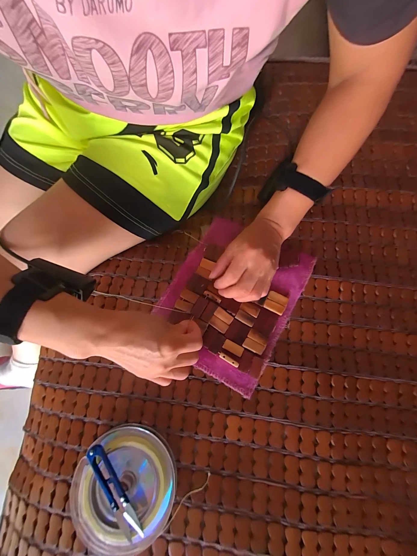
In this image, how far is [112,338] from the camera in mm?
223

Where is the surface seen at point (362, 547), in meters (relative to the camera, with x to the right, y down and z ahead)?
(0.169, 0.296, 0.238)

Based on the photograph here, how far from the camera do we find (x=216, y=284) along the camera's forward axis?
1.001 feet

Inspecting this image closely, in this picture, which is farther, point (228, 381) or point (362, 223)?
point (362, 223)

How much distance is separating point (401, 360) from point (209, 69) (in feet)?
1.346

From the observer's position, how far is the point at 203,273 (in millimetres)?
328

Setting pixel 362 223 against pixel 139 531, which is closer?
pixel 139 531

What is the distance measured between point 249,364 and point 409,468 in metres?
0.221

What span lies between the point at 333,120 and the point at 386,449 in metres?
0.400

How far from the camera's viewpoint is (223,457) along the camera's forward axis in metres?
0.267

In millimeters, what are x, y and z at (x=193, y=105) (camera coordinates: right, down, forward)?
(-17, -194, 244)

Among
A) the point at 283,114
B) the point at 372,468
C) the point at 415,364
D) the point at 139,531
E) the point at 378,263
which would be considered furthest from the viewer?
the point at 283,114

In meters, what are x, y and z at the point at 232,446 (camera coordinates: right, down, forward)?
(0.029, 0.211, 0.270)

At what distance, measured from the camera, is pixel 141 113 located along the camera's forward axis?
0.255 metres

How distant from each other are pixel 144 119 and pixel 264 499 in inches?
18.98

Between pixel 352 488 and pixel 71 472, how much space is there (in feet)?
1.103

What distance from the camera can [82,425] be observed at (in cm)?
27.9

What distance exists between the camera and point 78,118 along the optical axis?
0.977 ft

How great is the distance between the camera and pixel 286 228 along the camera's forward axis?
310 millimetres

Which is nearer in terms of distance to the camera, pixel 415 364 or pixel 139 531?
pixel 139 531

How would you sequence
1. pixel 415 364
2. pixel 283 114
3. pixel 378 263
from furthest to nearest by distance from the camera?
pixel 283 114
pixel 378 263
pixel 415 364

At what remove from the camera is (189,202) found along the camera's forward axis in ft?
1.176

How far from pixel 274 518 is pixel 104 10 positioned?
492 millimetres
